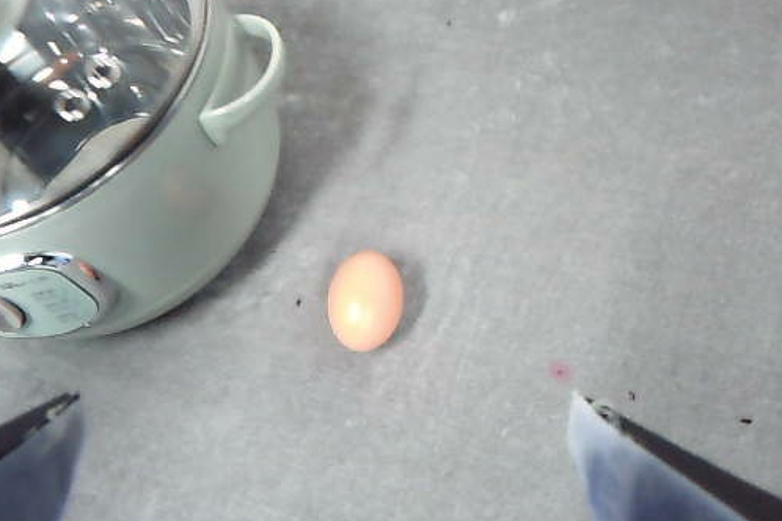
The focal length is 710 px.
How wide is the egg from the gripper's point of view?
0.044 metres

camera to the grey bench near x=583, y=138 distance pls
0.438 metres

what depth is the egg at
0.384 metres

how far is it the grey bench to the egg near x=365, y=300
0.176 metres

